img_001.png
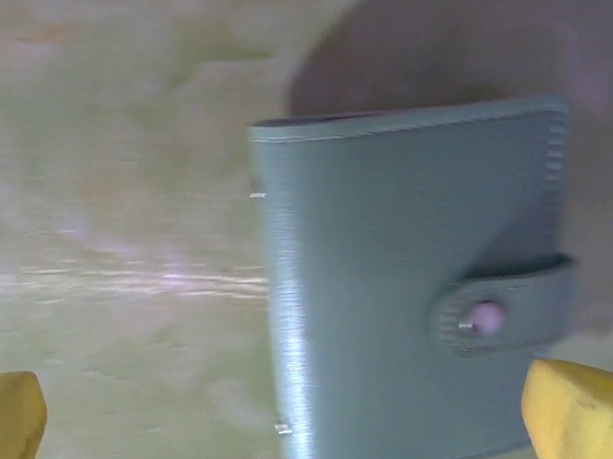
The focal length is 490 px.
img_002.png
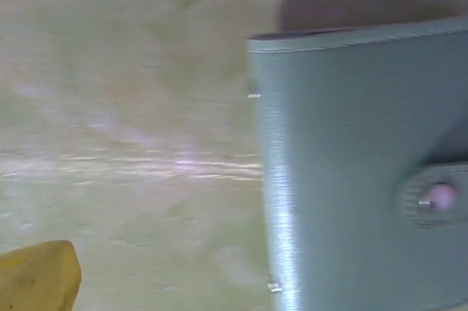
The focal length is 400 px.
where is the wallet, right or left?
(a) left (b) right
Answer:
b
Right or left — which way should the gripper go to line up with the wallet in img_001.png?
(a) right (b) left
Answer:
a
